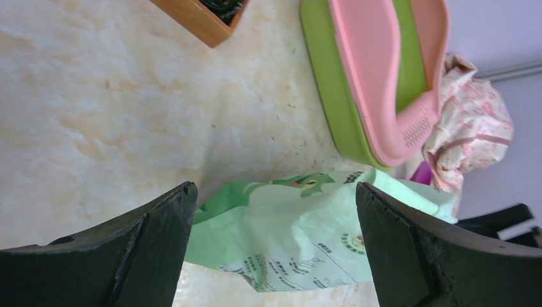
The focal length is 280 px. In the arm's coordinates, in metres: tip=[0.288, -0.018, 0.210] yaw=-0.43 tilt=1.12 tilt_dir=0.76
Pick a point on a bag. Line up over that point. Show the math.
Bag: at (277, 235)
Going straight down, the gripper lands at: (165, 188)
Offset right in the picture ≈ 0.068 m
Offset up in the picture ≈ -0.042 m
Picture right, in the arm's axes = (cos(yaw), sin(yaw)) = (cos(-0.43), sin(-0.43)) = (0.909, -0.417)
Picture up, in the arm's axes = (-sin(yaw), cos(yaw)) = (0.417, 0.909)
Move = offset right × picture right + offset up × picture up = 0.068 × (0.909, -0.417) + (-0.042) × (0.417, 0.909) = (0.044, -0.067) m
Goal = tip + move = (0.288, -0.018) + (0.044, -0.067) = (0.332, -0.085) m
Distance to move = √(0.044² + (-0.067)²) = 0.080 m
Lined up already (within 0.02 m)? 0.080 ≥ 0.02, so no
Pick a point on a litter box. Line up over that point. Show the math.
Litter box: at (377, 41)
Going straight down, the gripper lands at: (165, 188)
Offset right in the picture ≈ 0.229 m
Offset up in the picture ≈ 0.195 m
Picture right, in the arm's axes = (cos(yaw), sin(yaw)) = (cos(-0.43), sin(-0.43)) = (0.909, -0.417)
Picture up, in the arm's axes = (-sin(yaw), cos(yaw)) = (0.417, 0.909)
Move = offset right × picture right + offset up × picture up = 0.229 × (0.909, -0.417) + 0.195 × (0.417, 0.909) = (0.289, 0.082) m
Goal = tip + move = (0.288, -0.018) + (0.289, 0.082) = (0.577, 0.064) m
Distance to move = √(0.289² + 0.082²) = 0.300 m
Lined up already (within 0.02 m)? 0.300 ≥ 0.02, so no
